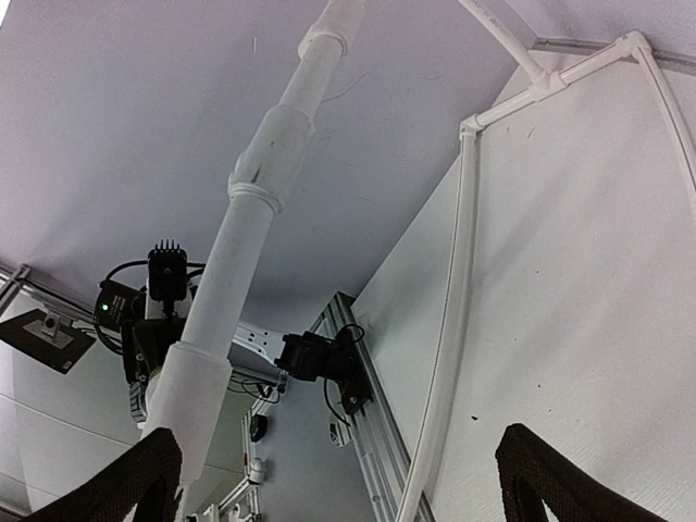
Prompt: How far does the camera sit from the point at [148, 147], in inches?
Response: About 24 in.

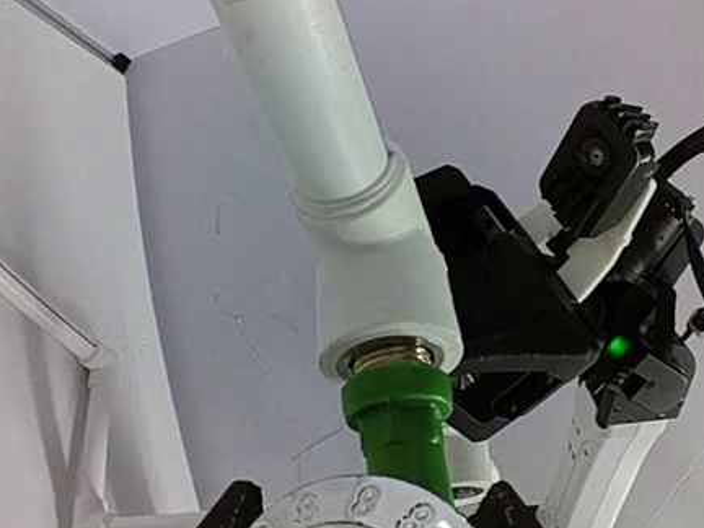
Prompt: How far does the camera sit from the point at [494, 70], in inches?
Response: About 28 in.

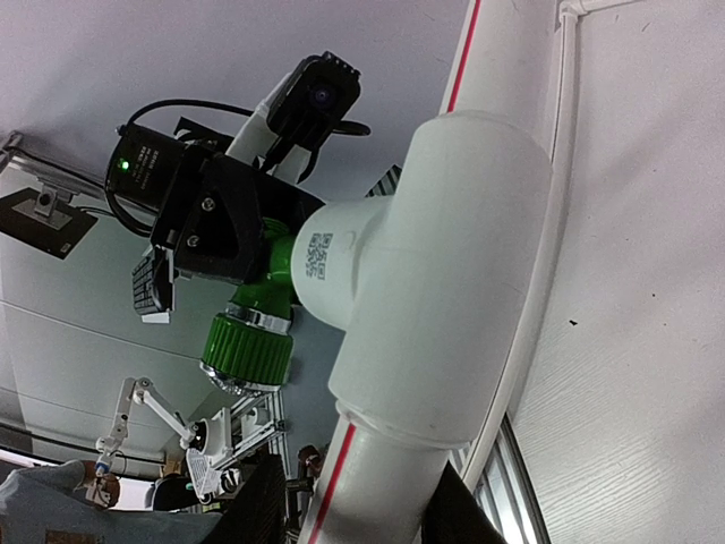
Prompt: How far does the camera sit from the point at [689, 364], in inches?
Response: About 11 in.

